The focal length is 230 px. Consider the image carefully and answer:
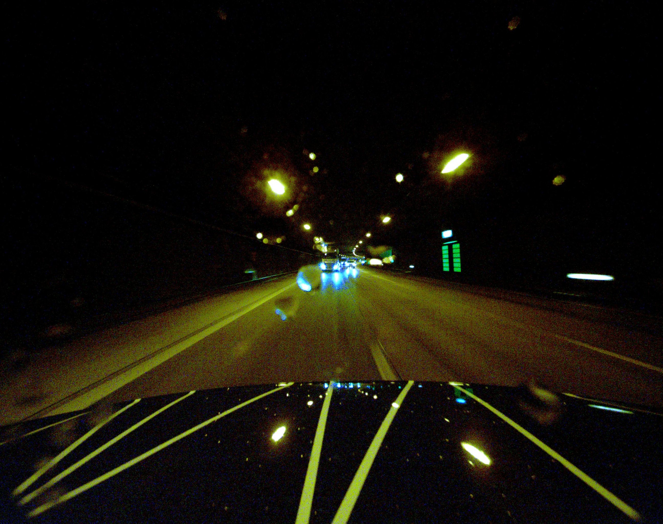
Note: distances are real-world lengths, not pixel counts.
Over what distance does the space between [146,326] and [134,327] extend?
0.27 metres

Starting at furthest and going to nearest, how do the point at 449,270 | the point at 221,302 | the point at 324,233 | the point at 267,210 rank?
the point at 324,233 > the point at 449,270 > the point at 267,210 > the point at 221,302

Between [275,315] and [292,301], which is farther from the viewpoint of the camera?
[292,301]

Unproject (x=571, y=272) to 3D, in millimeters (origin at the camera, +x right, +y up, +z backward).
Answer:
(9409, -303, -9187)

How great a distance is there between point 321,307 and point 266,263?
1600 cm

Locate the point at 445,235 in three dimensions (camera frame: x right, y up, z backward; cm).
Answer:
(938, 241, -1946)

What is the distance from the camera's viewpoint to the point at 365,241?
4551cm

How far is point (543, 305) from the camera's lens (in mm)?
7756

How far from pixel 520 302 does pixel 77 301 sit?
1366cm

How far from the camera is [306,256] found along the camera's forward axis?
5010cm

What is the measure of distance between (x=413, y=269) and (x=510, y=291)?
17105 mm

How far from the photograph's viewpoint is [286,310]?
8.04m

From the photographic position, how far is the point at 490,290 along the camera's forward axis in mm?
11540

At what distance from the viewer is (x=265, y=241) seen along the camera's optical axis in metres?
23.2

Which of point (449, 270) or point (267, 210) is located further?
point (449, 270)

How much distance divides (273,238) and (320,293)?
1366cm

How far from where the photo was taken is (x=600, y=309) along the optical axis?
22.9 feet

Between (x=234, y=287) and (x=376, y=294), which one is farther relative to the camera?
(x=234, y=287)

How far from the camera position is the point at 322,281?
19752mm

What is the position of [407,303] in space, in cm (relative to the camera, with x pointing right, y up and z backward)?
(282, -147, -881)

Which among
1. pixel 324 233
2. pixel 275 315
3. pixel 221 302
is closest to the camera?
pixel 275 315

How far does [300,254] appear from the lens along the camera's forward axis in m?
43.5

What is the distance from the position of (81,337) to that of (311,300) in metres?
6.77
